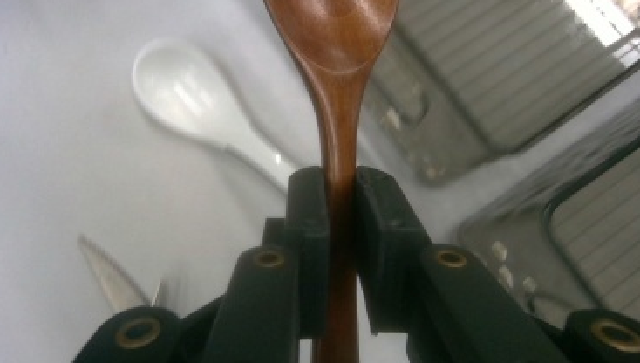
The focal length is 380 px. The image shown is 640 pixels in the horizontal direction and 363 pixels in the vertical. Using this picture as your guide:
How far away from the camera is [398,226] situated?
7.2 centimetres

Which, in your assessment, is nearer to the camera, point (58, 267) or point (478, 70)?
point (58, 267)

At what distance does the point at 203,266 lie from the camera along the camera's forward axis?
19.9 cm

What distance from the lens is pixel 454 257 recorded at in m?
0.07

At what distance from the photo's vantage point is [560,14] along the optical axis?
0.782 feet

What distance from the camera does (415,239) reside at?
0.07 meters

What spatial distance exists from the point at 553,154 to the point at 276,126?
16.0 centimetres

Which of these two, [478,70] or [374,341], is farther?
[478,70]

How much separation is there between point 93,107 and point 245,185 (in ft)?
0.33

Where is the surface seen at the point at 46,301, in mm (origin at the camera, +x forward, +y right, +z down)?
(191, -141, 62)

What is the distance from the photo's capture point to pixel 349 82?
0.08m

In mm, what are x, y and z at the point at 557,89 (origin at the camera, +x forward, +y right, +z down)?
(228, 141, -55)

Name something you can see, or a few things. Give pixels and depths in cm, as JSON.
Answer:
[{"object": "brown wooden spoon", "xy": [332, 14], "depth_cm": 7.6}]

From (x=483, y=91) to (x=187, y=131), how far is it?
17.1 cm

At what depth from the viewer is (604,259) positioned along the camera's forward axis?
0.21 m

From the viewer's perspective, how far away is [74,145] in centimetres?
20.7

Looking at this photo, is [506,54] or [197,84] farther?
[506,54]

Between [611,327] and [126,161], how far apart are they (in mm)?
215
